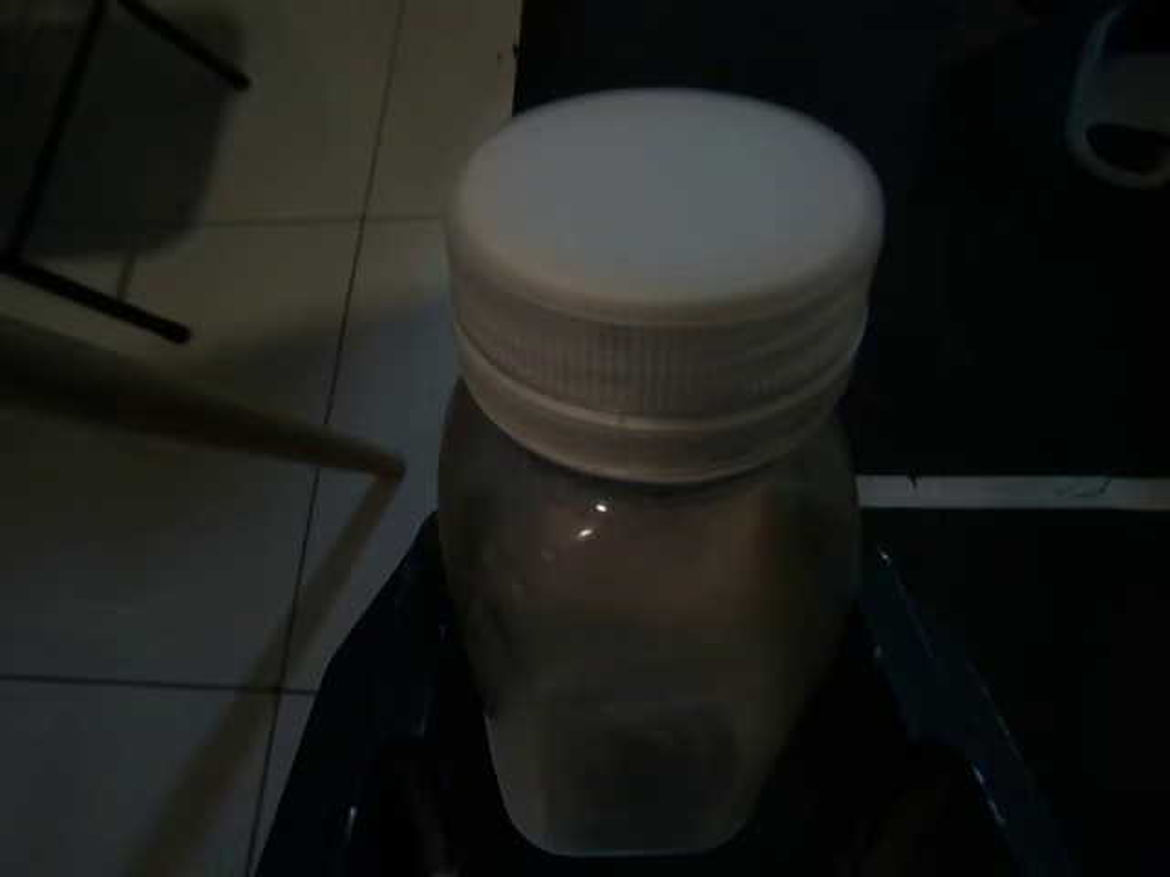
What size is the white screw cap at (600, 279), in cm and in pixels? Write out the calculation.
Physical span: about 3.4 cm
Endpoints: (448, 262), (867, 309)
Apparent span = sqrt((867 - 448)^2 + (309 - 262)^2) = 422 px
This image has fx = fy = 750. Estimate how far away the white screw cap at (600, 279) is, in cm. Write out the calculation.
Depth = focal length * physical span / apparent span = 750 * 3.4 / 422 = 6.0 cm
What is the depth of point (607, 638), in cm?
6.5
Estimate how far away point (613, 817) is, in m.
0.088
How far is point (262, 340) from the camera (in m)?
0.911
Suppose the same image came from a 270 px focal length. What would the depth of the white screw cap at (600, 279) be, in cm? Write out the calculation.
Depth = focal length * physical span / apparent span = 270 * 3.4 / 422 = 2.2 cm
